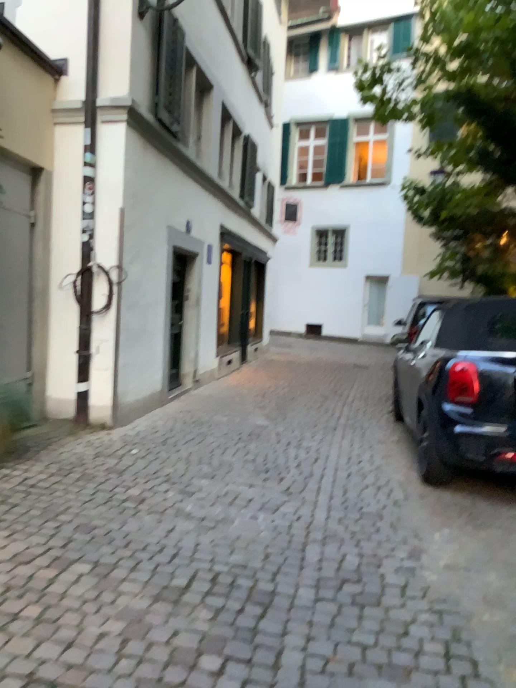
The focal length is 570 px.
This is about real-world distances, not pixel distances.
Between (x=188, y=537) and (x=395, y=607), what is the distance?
1.14m

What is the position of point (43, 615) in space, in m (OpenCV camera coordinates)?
(-0.84, 1.10, 2.24)

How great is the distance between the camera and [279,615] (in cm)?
239

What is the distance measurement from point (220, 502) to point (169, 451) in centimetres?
114

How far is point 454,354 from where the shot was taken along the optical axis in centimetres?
404

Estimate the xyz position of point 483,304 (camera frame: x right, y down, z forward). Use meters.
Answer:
(1.70, -0.25, 4.27)

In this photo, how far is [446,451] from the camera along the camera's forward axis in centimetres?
389

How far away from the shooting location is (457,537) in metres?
3.27

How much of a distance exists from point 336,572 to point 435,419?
155 centimetres

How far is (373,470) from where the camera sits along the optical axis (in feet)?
15.0

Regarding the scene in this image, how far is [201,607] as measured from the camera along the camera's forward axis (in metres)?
2.40

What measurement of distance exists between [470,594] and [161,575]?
143 cm

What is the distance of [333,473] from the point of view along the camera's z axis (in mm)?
4457

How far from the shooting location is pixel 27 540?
9.47 feet

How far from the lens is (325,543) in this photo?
3.14 metres

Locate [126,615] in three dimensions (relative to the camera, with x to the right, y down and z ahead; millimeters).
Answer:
(-525, 1122, 2293)

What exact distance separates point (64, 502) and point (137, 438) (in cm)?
158
